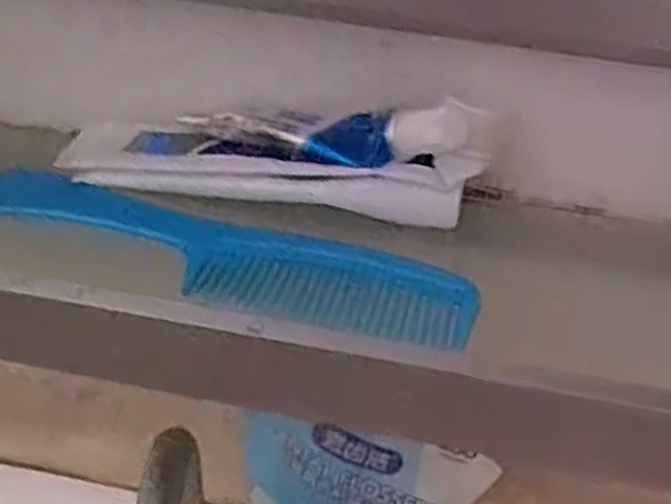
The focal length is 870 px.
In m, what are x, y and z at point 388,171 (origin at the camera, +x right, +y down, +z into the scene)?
(0.021, -0.032, 0.344)

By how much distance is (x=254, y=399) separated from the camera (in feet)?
1.54

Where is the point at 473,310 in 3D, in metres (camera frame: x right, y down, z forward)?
(0.052, 0.022, 0.328)

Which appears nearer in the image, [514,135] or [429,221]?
[429,221]

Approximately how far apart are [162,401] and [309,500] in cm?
13.8

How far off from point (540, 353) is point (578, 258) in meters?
0.04

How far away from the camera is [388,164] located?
34.4 centimetres

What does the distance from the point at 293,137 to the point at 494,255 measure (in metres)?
0.10

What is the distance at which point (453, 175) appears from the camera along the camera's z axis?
1.129 feet

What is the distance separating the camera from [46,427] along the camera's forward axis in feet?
1.90

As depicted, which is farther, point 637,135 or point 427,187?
point 637,135

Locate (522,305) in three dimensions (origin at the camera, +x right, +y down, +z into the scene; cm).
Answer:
(8.2, 2.4, 38.3)

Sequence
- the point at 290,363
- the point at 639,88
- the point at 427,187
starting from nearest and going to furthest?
the point at 427,187, the point at 639,88, the point at 290,363

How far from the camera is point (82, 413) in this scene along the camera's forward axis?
1.887 feet

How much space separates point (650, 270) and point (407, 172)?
12.0 cm

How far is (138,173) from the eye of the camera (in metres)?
0.37

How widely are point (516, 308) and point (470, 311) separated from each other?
6.1cm

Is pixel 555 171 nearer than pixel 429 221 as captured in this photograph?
No

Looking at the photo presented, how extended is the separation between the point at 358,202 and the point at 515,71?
9.8 centimetres

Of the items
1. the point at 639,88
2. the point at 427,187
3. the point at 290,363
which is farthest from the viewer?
the point at 290,363

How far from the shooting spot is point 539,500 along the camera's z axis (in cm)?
51.6

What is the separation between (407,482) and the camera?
472 mm

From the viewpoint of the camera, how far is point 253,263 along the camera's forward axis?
34.1 centimetres
